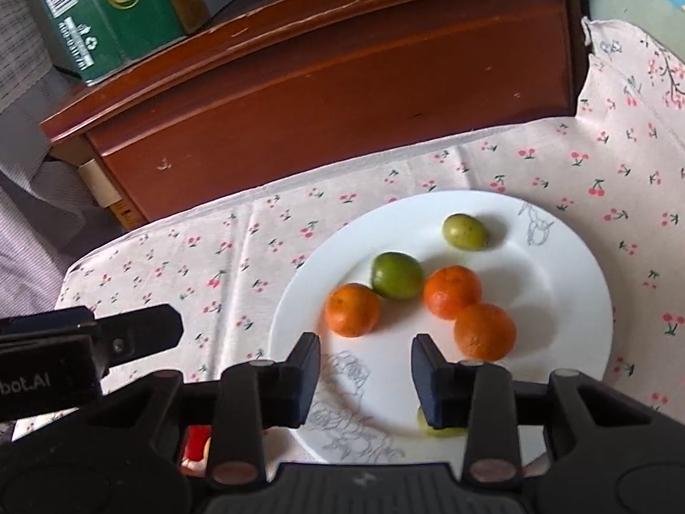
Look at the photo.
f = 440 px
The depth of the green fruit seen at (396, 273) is 260 mm.
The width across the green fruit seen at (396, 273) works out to 32 mm.
